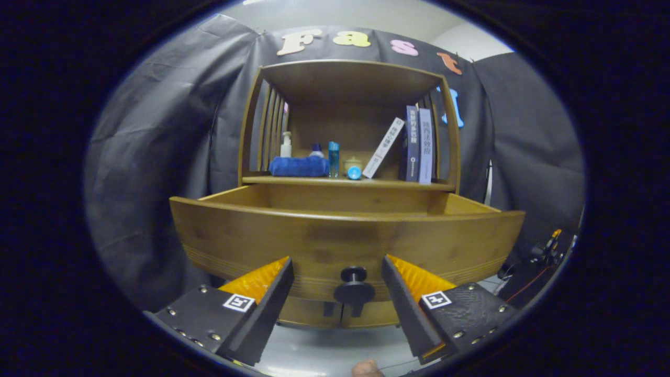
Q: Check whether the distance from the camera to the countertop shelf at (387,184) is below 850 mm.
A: yep
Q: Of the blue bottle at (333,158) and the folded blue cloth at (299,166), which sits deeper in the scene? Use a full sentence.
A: Between the blue bottle at (333,158) and the folded blue cloth at (299,166), the one lying at greater depth is the blue bottle.
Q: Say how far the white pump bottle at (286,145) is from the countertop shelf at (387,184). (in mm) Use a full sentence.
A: From the white pump bottle at (286,145) to the countertop shelf at (387,184) it is 428 mm.
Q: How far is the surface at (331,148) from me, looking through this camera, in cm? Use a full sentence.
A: Relative to the camera, the surface at (331,148) sits at a depth of 60.6 cm.
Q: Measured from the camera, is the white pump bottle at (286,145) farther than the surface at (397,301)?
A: yep
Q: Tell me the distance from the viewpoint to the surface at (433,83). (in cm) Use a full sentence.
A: Along the camera's viewing axis, the surface at (433,83) is 36.9 cm out.
